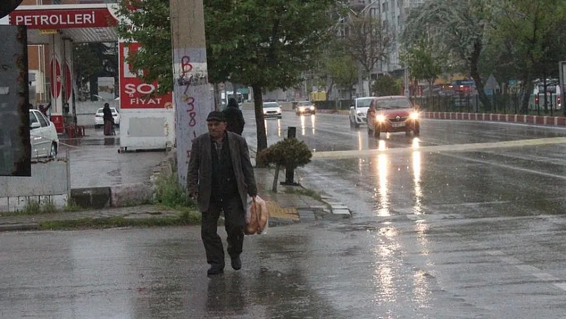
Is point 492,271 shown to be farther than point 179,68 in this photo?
No

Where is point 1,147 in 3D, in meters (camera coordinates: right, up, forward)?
(-1.60, 0.07, 6.33)

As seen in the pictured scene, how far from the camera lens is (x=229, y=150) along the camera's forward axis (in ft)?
35.7

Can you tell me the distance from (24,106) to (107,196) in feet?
35.1

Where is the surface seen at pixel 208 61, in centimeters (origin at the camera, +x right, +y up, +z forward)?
(-179, 234, 2672)

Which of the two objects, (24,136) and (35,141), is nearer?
(24,136)

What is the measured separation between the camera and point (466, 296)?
9157mm

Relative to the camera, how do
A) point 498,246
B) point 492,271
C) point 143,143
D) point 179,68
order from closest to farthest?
1. point 492,271
2. point 498,246
3. point 179,68
4. point 143,143

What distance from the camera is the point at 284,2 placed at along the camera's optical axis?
2622cm

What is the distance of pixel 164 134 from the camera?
3431 cm

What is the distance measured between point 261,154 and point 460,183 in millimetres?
3877

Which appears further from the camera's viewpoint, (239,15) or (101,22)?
(101,22)

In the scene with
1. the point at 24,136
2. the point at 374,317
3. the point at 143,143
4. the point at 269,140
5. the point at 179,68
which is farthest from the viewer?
the point at 269,140

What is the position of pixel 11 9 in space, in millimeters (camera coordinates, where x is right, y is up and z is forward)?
(-1558, 857, 6397)

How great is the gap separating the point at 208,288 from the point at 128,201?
7.25 m

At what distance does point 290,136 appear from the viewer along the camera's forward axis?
76.4ft

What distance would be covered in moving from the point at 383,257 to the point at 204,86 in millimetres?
5512

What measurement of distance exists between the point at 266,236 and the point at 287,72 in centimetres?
1386

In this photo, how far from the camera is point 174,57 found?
53.6 ft

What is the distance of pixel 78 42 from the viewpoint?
52064mm

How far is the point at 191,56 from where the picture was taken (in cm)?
1626

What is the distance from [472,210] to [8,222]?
677 cm

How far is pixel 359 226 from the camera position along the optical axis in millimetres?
15258
